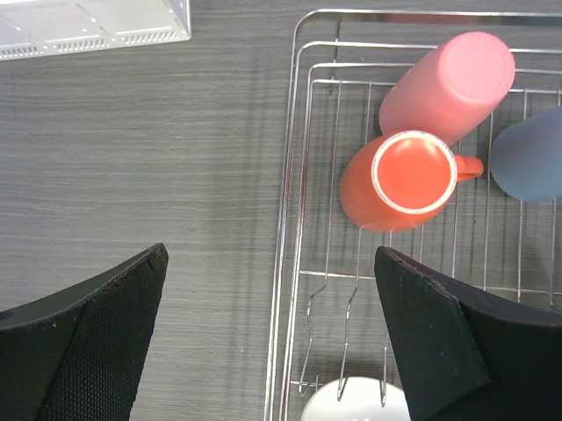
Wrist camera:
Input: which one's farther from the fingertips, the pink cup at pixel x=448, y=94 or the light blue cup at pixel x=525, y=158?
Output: The light blue cup
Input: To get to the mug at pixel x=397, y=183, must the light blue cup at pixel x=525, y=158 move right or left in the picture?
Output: Left
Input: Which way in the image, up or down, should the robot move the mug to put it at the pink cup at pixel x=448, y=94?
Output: Up
